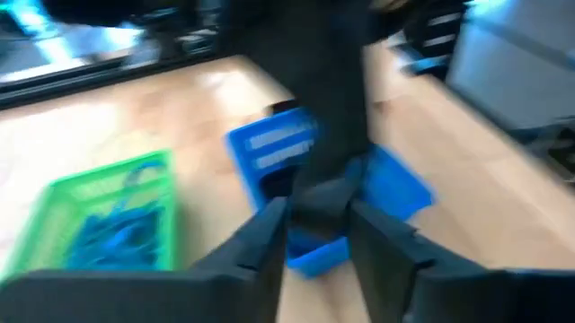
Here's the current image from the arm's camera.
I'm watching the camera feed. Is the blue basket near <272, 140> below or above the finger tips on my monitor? above
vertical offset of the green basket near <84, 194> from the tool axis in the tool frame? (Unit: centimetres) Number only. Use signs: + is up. -6.1
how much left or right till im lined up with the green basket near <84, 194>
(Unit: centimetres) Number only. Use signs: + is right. -20.0
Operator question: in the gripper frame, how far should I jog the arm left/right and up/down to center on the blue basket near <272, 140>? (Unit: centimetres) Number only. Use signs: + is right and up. (-2.8, -2.2)
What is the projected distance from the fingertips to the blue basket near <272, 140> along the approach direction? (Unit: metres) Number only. 0.188
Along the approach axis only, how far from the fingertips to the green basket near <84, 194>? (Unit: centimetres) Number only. 14.3
